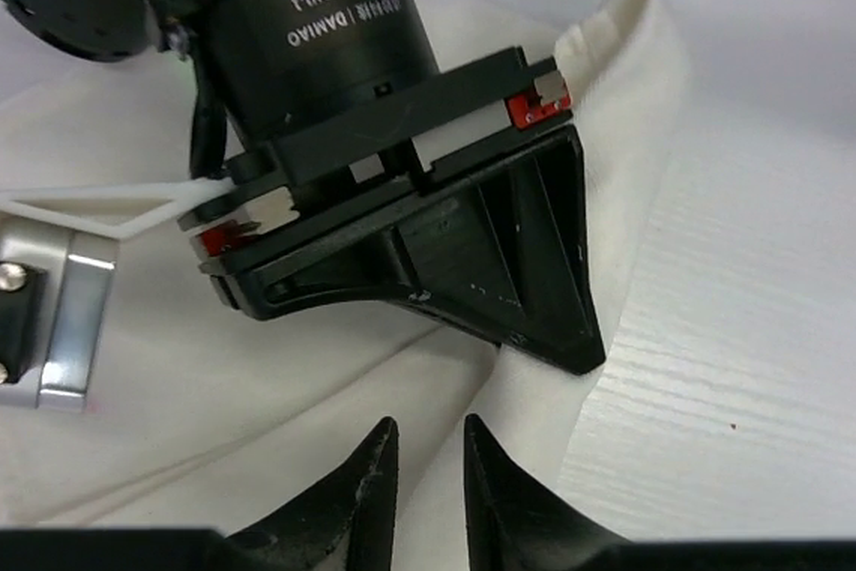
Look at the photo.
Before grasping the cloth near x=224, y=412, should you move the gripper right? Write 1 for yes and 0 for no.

0

